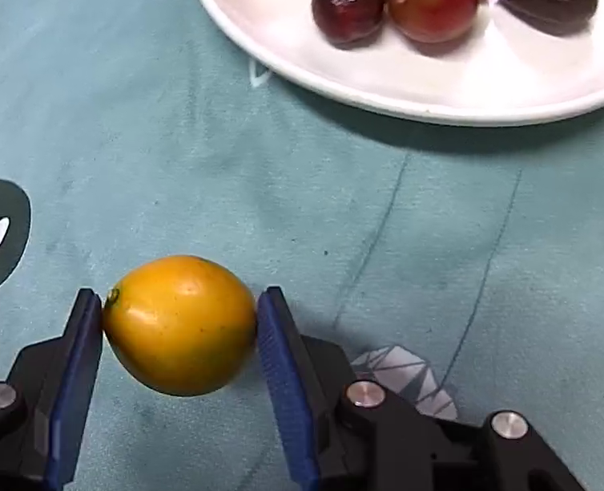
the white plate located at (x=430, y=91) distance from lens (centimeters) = 18.6
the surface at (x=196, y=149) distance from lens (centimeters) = 20.3
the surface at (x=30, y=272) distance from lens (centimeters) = 19.5
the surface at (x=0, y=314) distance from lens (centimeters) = 18.9
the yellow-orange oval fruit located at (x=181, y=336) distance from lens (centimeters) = 11.2
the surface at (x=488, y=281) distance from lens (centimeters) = 16.6
